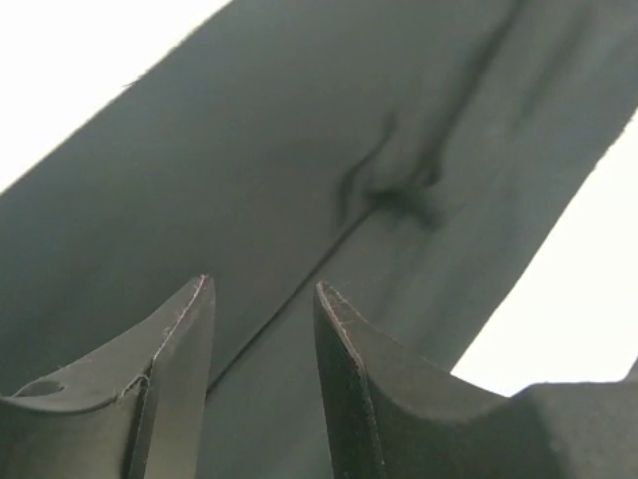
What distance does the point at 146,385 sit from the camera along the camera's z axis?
7.5cm

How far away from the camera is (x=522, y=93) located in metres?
0.331

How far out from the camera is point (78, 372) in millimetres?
79

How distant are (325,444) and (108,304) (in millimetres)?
143

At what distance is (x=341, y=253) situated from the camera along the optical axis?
0.894 ft

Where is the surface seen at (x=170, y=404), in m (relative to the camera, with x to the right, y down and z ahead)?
(-0.026, 0.029, 0.092)

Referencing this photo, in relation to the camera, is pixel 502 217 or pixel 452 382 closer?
pixel 452 382

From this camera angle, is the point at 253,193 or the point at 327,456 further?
the point at 327,456

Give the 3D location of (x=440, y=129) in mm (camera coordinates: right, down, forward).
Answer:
(66, -61, 298)

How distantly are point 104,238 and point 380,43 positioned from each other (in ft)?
0.540

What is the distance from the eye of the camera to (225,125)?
22.7cm

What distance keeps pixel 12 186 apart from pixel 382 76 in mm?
181

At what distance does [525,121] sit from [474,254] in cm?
8.9

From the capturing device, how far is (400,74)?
27.7cm

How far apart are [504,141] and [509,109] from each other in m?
0.019

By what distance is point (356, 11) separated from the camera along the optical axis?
256 mm

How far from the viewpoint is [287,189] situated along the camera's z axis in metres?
0.249

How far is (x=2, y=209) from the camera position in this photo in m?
0.183

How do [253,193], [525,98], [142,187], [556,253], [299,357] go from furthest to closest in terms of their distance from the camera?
[556,253], [525,98], [299,357], [253,193], [142,187]

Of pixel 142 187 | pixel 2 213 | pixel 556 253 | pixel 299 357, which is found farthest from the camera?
pixel 556 253

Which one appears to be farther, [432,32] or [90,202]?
[432,32]

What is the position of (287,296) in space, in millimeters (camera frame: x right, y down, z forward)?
(-16, 28, 259)

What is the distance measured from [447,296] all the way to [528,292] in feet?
0.247
